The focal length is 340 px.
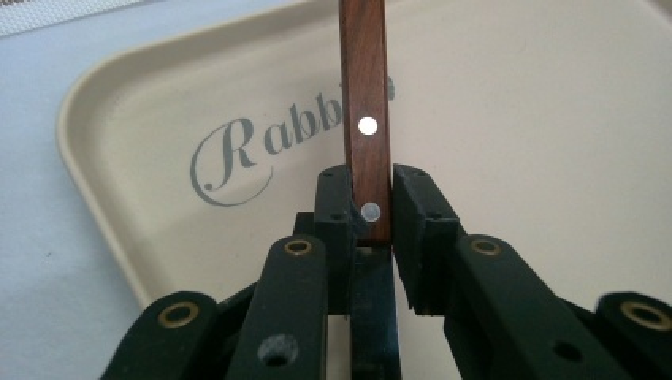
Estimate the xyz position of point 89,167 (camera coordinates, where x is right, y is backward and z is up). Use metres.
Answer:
(-0.078, -0.109, 0.007)

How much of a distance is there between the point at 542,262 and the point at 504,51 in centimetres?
11.8

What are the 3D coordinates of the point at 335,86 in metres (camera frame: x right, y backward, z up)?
(0.000, -0.152, 0.046)

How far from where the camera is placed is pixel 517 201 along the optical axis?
0.496ft

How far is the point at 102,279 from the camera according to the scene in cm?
10.3

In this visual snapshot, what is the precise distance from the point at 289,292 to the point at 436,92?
0.446ft

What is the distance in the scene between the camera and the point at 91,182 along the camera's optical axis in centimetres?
10.4

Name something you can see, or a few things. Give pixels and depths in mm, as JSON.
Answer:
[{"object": "riveted wooden handle", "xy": [365, 95], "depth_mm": 98}, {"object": "tray", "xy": [119, 95], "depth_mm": 123}]

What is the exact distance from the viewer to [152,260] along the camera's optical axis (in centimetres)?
10.7

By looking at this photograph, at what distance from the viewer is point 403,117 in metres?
0.154

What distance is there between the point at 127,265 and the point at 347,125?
7.3 cm

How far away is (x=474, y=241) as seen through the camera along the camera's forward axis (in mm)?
75

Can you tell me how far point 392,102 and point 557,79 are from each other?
0.107 m

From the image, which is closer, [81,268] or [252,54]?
[81,268]

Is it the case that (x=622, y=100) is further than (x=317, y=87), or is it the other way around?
(x=622, y=100)

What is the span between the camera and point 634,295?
0.062m

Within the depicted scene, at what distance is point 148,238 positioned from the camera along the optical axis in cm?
10.9

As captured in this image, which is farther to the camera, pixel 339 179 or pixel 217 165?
pixel 217 165
